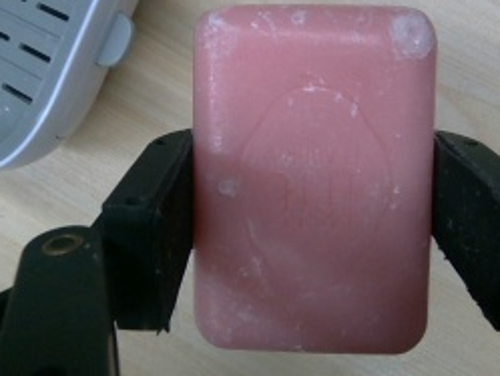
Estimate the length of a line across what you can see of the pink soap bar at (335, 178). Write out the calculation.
Actual size ≈ 4.7 cm
Edges: (196, 175), (431, 181)
Size in pixels = √((431 - 196)² + (181 - 175)²) = 235 px
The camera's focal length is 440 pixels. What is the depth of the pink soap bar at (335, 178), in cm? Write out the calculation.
Distance from the camera = focal length · actual size / size in pixels = 440 · 4.7 / 235 = 8.8 cm
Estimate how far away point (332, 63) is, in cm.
8.3
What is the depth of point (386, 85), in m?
0.083
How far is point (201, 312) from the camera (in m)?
0.089
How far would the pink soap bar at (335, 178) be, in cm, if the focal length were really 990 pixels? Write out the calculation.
Distance from the camera = focal length · actual size / size in pixels = 990 · 4.7 / 235 = 19.8 cm
